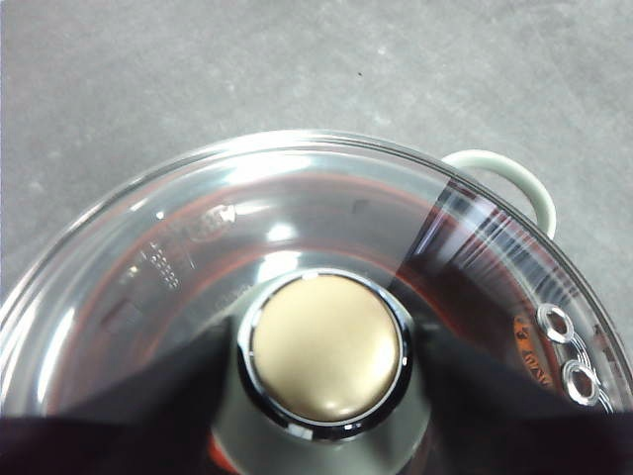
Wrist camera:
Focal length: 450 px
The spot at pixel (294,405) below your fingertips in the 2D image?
Yes.
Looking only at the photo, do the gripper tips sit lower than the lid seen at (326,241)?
Yes.
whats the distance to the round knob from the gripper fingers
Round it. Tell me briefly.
About 1 centimeter from the round knob.
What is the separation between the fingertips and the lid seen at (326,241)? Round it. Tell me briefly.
10 centimeters away.
